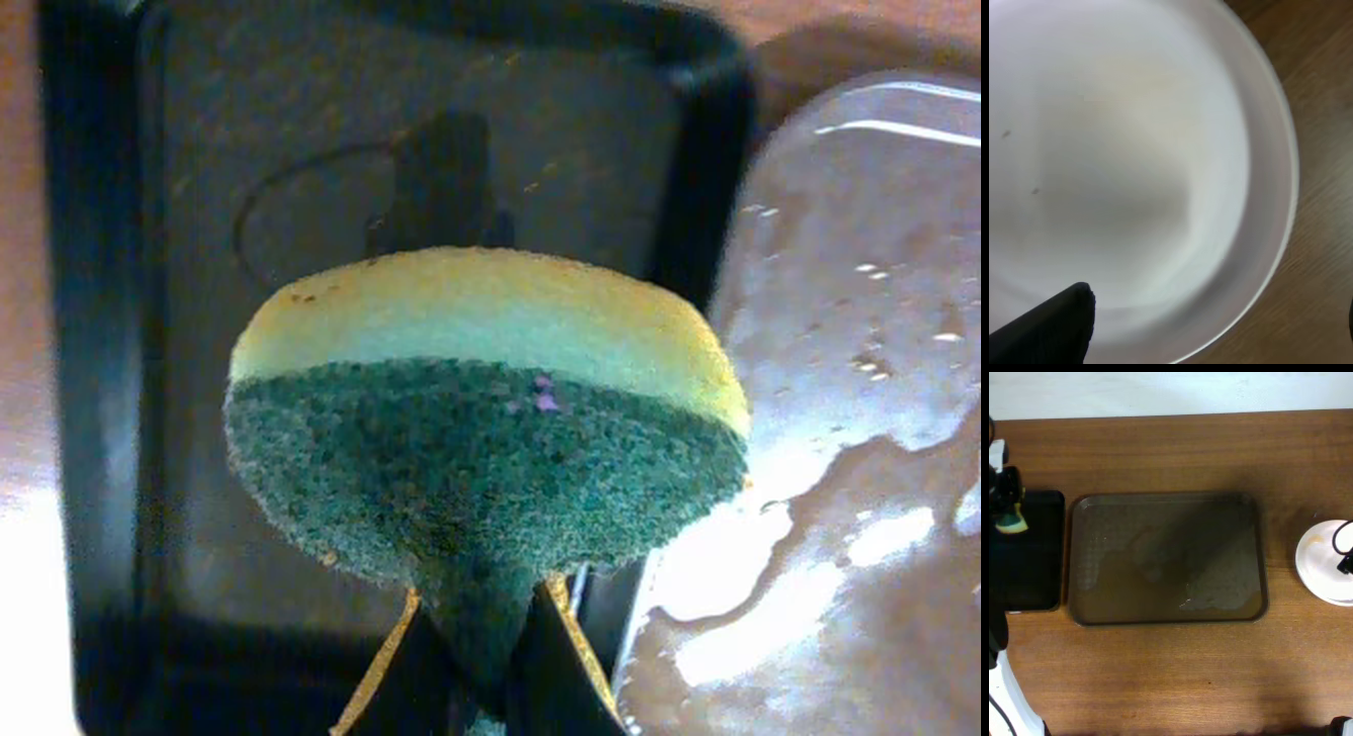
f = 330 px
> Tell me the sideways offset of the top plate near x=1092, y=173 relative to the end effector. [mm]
left: 66
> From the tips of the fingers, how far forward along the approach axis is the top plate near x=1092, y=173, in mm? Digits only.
81
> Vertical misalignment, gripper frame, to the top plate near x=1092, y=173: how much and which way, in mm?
up: 5
